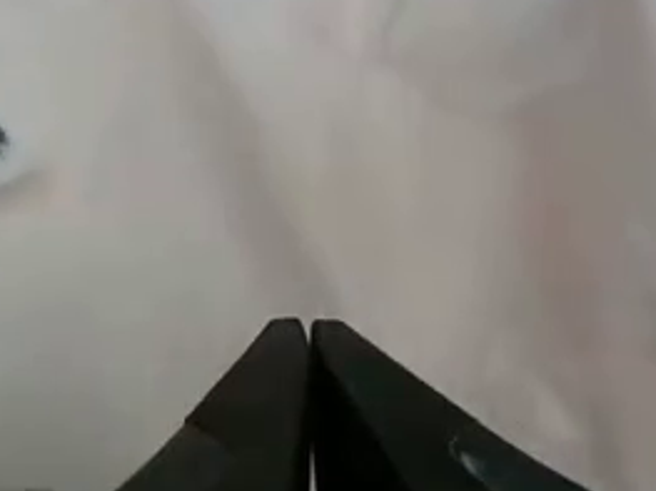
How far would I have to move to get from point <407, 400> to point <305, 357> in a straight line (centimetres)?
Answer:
approx 1.6 cm
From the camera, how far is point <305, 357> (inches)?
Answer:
Looks like 3.7 in.
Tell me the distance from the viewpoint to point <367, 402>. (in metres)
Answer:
About 0.081 m.
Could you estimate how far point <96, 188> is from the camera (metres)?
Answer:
Depth: 0.176 m.
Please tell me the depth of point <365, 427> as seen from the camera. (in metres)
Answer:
The depth is 0.077 m.
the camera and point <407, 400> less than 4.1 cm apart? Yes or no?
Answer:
No.
